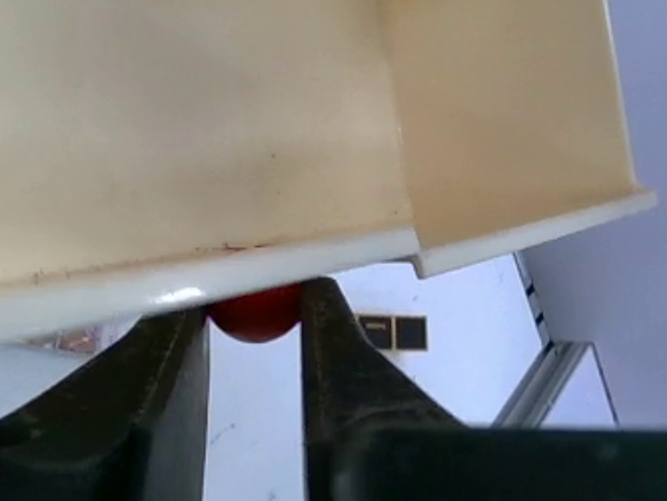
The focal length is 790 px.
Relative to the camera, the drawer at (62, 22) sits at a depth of 15.3 centimeters.
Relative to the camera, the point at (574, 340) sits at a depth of 76.3 centimeters.
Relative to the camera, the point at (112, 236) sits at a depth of 15.7 centimeters.
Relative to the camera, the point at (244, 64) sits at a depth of 19.3 centimeters.
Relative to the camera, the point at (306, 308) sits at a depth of 12.7 centimeters.
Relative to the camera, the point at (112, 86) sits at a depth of 16.1 centimeters.
